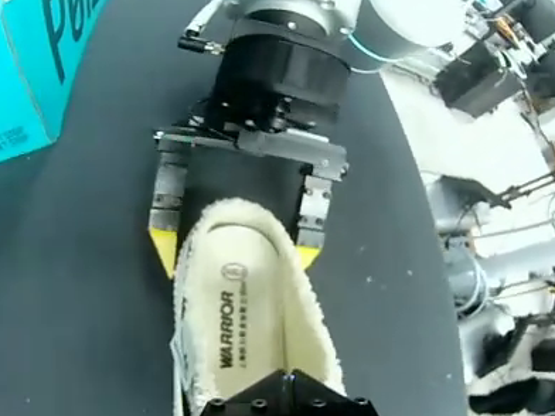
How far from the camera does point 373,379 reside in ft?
0.744

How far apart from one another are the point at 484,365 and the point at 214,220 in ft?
3.518

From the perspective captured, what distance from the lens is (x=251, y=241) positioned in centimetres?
20.7

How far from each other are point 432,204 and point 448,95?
4.406 ft

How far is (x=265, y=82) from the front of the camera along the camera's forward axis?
0.136 m

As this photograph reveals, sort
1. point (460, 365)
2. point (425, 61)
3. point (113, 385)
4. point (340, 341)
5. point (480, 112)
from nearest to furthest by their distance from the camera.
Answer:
point (113, 385) < point (340, 341) < point (460, 365) < point (425, 61) < point (480, 112)

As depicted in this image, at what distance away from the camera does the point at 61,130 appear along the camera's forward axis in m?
0.220

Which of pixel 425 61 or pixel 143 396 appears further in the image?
pixel 425 61

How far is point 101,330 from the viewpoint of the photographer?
0.576ft

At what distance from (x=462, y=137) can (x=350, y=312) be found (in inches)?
82.58

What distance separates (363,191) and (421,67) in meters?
1.899

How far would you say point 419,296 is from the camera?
278 millimetres

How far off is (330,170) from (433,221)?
19.3cm

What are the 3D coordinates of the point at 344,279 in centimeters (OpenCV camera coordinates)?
(6.0, 6.2, 25.4)

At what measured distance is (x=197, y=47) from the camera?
0.197 m

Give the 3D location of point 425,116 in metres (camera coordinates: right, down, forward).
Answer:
(0.924, -0.626, 1.701)

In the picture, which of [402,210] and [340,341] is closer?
[340,341]

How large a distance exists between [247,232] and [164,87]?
0.593 feet

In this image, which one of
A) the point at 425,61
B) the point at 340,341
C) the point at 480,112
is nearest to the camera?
the point at 340,341

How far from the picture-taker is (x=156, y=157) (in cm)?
24.0

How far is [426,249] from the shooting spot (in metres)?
0.305

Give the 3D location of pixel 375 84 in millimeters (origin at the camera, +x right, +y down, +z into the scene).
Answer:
(136, -183, 389)
